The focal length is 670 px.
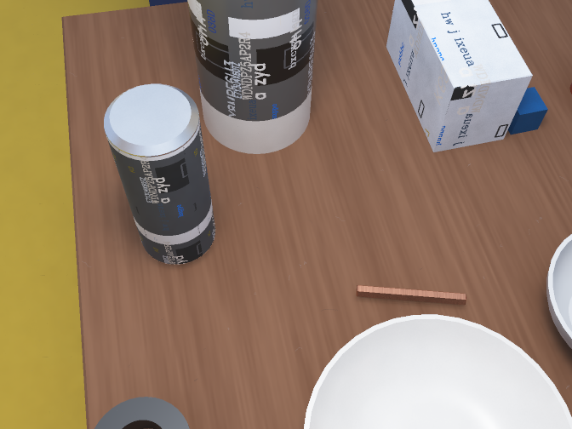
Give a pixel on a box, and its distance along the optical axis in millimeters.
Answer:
(457, 70), 481 millimeters

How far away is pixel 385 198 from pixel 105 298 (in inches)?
8.51

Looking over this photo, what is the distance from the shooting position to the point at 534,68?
23.17 inches

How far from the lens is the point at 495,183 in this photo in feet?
1.71

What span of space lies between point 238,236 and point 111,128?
148 millimetres

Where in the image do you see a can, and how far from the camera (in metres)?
(163, 170), 0.380 metres

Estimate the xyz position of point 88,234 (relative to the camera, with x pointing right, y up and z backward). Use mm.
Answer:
(-142, -14, -491)

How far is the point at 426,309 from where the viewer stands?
1.518 ft

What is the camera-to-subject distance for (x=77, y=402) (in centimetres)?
129.5

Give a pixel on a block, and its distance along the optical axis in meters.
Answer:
(529, 112), 0.528 meters

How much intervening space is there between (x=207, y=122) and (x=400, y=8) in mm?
183

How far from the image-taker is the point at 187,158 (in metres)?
0.39

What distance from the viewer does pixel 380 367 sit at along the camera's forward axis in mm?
424

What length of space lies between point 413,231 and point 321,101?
14.2 centimetres

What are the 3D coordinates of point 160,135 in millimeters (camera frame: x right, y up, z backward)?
(-69, 43, -370)

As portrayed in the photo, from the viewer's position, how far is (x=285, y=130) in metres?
0.52

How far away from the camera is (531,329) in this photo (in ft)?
1.49
